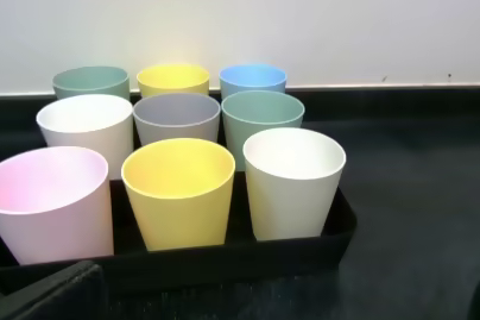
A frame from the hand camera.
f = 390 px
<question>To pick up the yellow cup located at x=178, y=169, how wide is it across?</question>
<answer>6.2 cm</answer>
